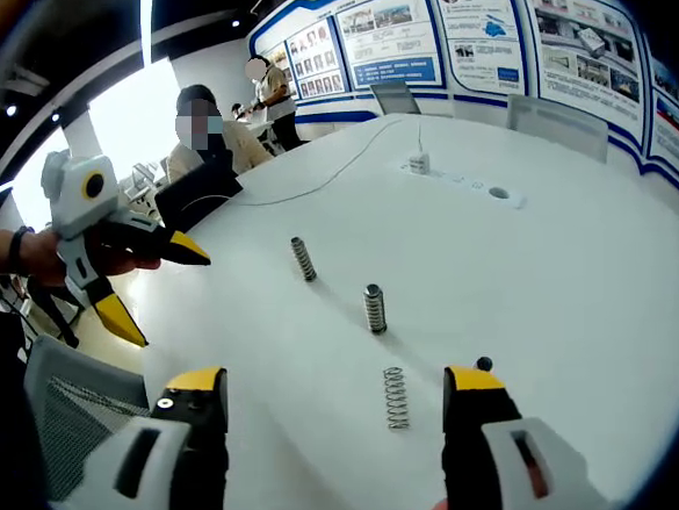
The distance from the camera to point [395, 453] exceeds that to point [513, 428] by 2.6 in.
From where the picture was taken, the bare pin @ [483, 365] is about 4.8 in away.
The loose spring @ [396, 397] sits 6.7 in from the camera.
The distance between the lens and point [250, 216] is 18.4 in.
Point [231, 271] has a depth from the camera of 13.5 in.
